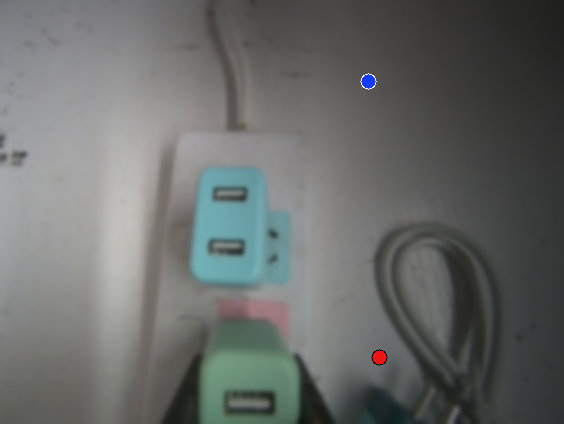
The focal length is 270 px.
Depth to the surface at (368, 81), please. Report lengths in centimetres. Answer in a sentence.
The range from the camera to the surface at (368, 81) is 19 cm.
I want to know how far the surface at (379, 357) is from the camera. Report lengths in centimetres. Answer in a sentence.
The range from the camera to the surface at (379, 357) is 16 cm.
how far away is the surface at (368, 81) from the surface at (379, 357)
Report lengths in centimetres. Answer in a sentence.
The segment joining the surface at (379, 357) and the surface at (368, 81) has a length of 16 cm.
